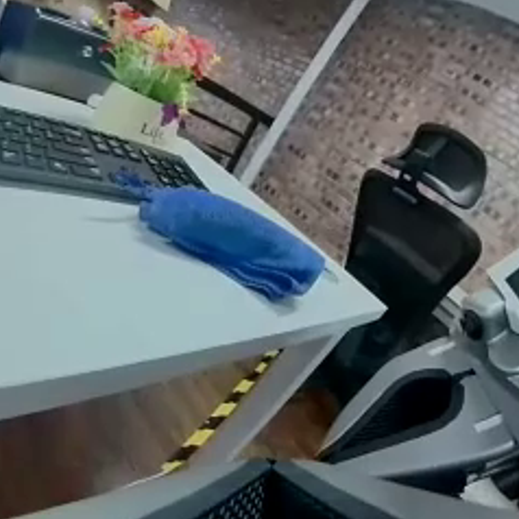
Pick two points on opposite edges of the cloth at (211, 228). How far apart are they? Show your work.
Actual span ≈ 20.4 cm
Edges: (114, 176), (313, 282)
Span in the image = √((313 - 114)² + (282 - 176)²) = 225 px
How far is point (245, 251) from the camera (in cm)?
27.4
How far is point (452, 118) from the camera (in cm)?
168.3
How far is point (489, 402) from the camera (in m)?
0.135
